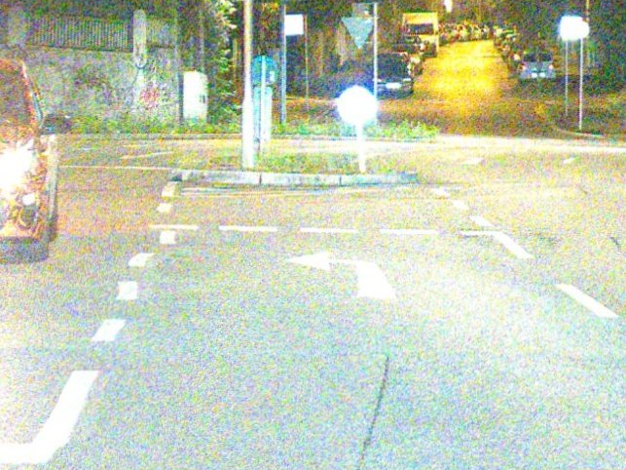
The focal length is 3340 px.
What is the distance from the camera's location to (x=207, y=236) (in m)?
27.4

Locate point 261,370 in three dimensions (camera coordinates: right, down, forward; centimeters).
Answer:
(-25, 66, 1658)

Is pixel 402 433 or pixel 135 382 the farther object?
pixel 135 382

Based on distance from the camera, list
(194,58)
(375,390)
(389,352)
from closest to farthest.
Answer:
(375,390), (389,352), (194,58)

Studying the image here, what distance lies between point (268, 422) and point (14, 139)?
10.8m

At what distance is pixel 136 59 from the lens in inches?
2849

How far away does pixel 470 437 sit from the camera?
13729mm

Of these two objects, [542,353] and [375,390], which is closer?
[375,390]

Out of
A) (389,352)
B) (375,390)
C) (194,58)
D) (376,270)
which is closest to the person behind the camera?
(375,390)

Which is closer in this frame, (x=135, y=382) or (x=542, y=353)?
(x=135, y=382)

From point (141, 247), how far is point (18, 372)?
32.4 feet

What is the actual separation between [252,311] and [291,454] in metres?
7.11

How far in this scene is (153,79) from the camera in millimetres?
72828

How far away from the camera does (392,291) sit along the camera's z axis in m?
21.9

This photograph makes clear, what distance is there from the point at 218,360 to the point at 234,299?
399 centimetres

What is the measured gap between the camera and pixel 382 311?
2017cm

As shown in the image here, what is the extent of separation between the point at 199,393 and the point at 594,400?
1.82 meters

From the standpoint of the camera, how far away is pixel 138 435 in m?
13.7

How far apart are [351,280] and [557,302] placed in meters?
2.13

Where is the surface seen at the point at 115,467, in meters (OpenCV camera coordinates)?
(-0.74, 0.87, 12.71)

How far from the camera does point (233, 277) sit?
22.8m

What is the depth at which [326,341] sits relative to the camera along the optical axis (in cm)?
1807

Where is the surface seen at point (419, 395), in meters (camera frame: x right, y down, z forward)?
(0.49, 0.74, 15.51)
